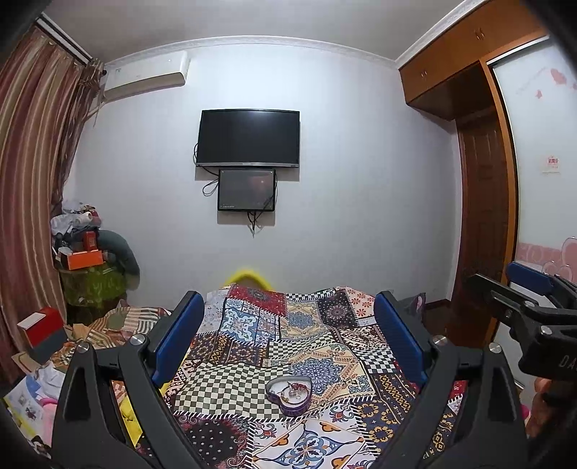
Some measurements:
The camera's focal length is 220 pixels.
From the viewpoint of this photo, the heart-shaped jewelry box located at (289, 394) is 0.37 meters away.
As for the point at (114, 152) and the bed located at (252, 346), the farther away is the point at (114, 152).
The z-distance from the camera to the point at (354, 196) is 1.66 meters.
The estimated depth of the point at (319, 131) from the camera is 1.58 meters.
